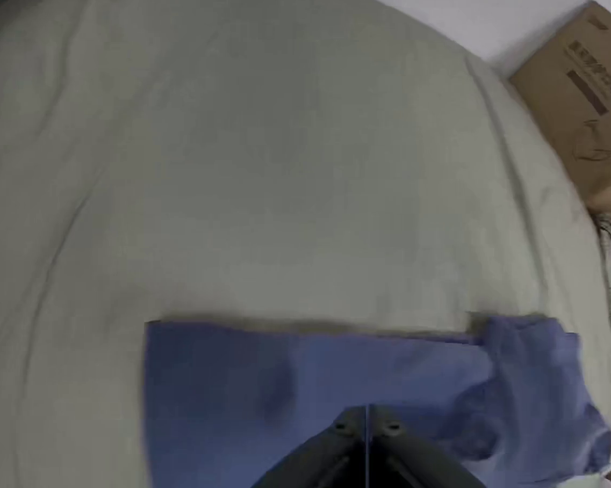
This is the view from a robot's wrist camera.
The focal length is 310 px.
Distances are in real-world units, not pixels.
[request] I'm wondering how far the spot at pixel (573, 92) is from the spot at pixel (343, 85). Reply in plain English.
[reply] The Euclidean distance from the spot at pixel (343, 85) to the spot at pixel (573, 92) measures 833 mm.
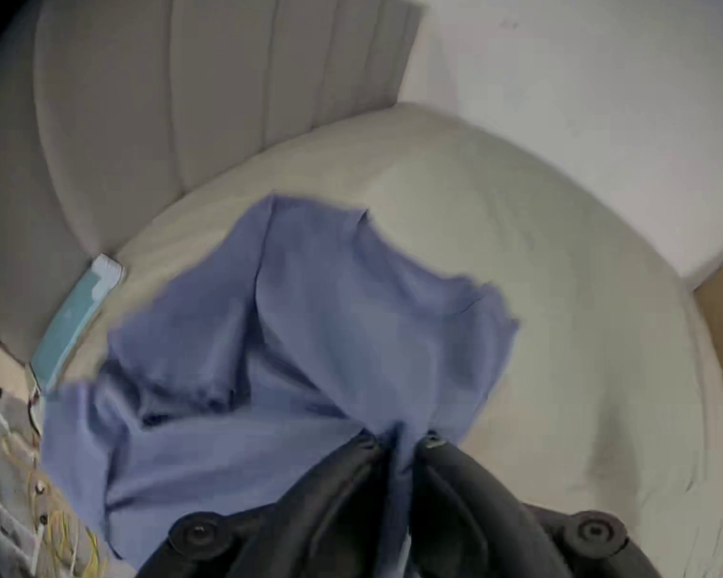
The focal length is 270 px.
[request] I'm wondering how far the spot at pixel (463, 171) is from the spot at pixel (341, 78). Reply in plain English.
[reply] The Euclidean distance from the spot at pixel (341, 78) to the spot at pixel (463, 171) measures 334 mm.
